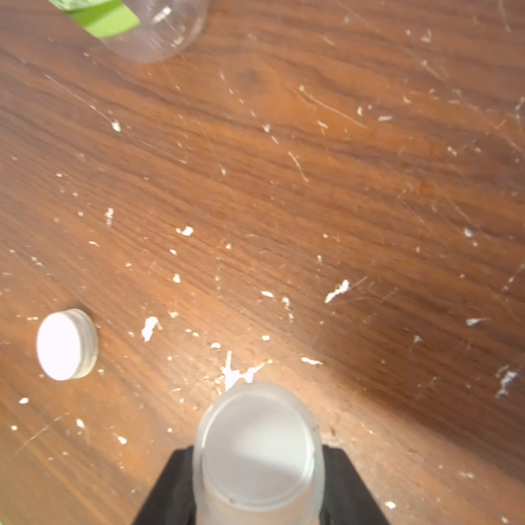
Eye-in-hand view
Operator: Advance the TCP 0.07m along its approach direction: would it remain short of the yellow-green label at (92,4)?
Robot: yes
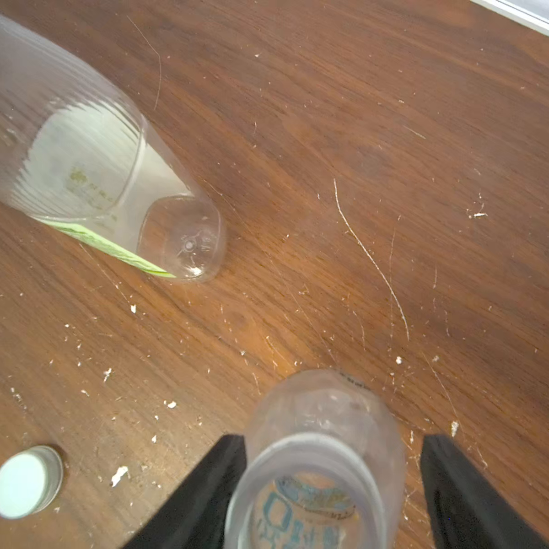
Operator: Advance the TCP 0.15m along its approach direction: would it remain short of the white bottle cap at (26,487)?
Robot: no
